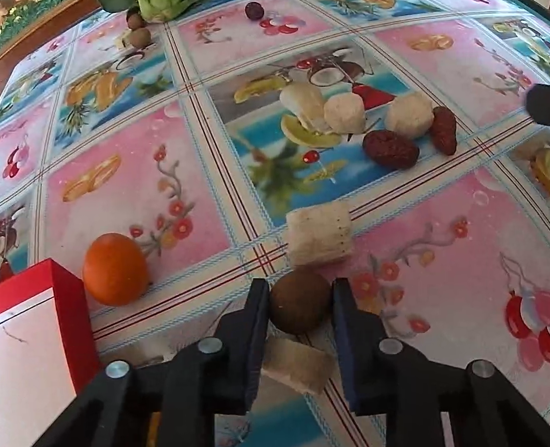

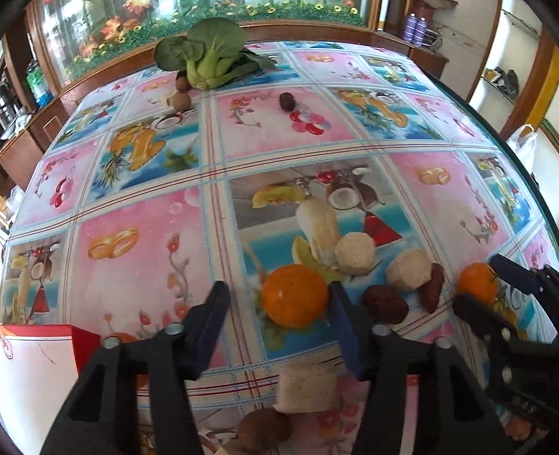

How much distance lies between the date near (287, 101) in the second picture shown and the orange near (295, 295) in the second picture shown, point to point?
approx. 19.5 cm

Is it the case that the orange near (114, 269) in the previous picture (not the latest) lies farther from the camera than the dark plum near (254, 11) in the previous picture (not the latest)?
no

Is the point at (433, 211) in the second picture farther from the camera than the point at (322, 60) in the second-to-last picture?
no

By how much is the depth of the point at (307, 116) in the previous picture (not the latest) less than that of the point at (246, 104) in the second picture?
4.7 cm

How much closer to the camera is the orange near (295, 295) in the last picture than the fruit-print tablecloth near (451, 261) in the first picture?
2.5 cm

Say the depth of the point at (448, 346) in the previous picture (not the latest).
approx. 10.7 cm

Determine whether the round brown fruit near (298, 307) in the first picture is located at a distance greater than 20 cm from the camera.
no

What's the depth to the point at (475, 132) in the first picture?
approx. 15.5 cm

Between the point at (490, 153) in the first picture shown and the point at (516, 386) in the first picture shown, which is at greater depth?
the point at (490, 153) in the first picture shown

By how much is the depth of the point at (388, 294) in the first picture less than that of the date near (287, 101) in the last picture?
8.5 cm

